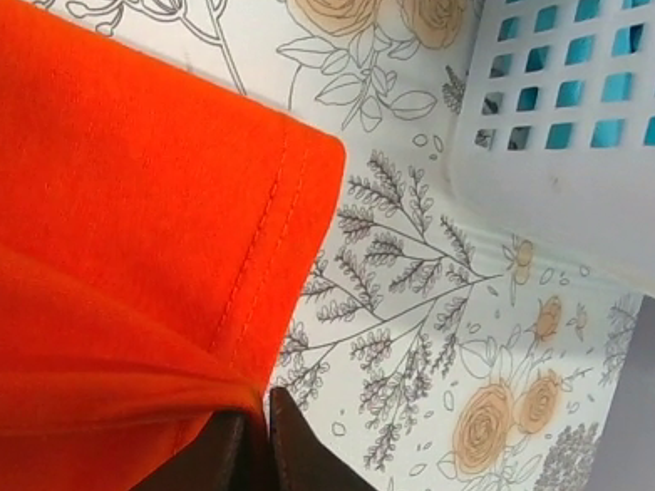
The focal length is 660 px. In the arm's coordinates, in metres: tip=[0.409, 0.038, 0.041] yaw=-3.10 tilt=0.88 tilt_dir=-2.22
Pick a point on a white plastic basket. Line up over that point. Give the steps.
White plastic basket: at (600, 17)
Going straight down, the gripper lands at: (254, 400)
Error right in the image ~ 0.081 m
Error up in the image ~ 0.087 m
Image right, in the arm's axes = (cos(yaw), sin(yaw)) = (cos(-3.10), sin(-3.10)) = (-0.999, -0.042)
Image up, in the arm's axes = (-sin(yaw), cos(yaw)) = (0.042, -0.999)
Move = error right * image right + error up * image up = 0.081 * (-0.999, -0.042) + 0.087 * (0.042, -0.999) = (-0.077, -0.090) m
New position = tip + move = (0.409, 0.038) + (-0.077, -0.090) = (0.332, -0.052) m
Length of the move = sqrt((-0.077)**2 + (-0.090)**2) = 0.118 m
Lined up to begin with (within 0.02 m)? 0.118 >= 0.02, so no
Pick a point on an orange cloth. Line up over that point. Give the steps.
Orange cloth: at (22, 247)
Going straight down, the gripper lands at: (254, 400)
Error right in the image ~ -0.043 m
Error up in the image ~ 0.036 m
Image right, in the arm's axes = (cos(yaw), sin(yaw)) = (cos(-3.10), sin(-3.10)) = (-0.999, -0.042)
Image up, in the arm's axes = (-sin(yaw), cos(yaw)) = (0.042, -0.999)
Move = error right * image right + error up * image up = -0.043 * (-0.999, -0.042) + 0.036 * (0.042, -0.999) = (0.044, -0.034) m
New position = tip + move = (0.409, 0.038) + (0.044, -0.034) = (0.453, 0.004) m
Length of the move = sqrt(0.044**2 + (-0.034)**2) = 0.056 m
Lined up to begin with (within 0.02 m)? 0.056 >= 0.02, so no
